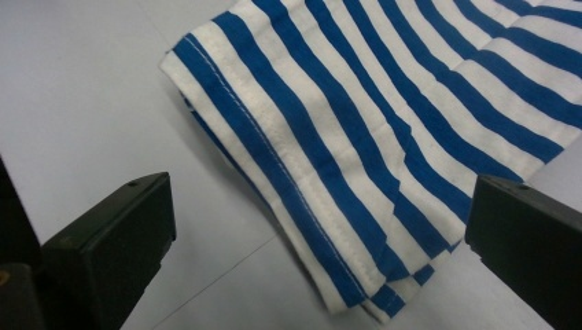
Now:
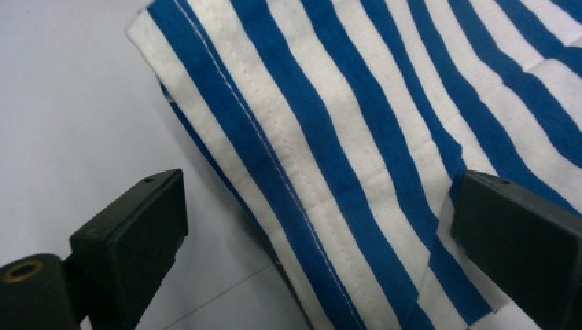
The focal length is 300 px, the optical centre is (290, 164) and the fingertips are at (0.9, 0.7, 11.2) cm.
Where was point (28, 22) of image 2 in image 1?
[59, 66]
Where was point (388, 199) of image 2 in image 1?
[357, 169]
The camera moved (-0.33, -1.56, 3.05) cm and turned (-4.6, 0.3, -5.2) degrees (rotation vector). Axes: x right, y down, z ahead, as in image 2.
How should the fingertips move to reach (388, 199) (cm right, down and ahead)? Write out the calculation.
In image 1: (357, 169)
Lens distortion: small
Without the rotation = (357, 169) rotated by (4.6, -0.3, 5.2) degrees = (356, 151)
Parallax in y = 151 − 199 = -48 px
Pixels from centre = 151 − 164 = -13 px
Depth = (focal length × move down − pixels from centre × move ahead) / parallax = (300 × (-1.56) − (-13) × 3.05) / (-48) = (-468 − (-39.65)) / (-48) = -428.35 / (-48) = 8.9 cm
Right of the camera = (x − centre x) × depth / focal length = (388 − 290) × 8.9 / 300 = 2.9 cm
Down from the camera = (y − centre y) × depth / focal length = (199 − 164) × 8.9 / 300 = 1.0 cm
From the fingertips = (right, down, depth) − fingertips = (2.9, 1.0, 8.9) − (0.9, 0.7, 11.2) = (2.0, 0.3, -2.3) cm
Between the fingers? maybe
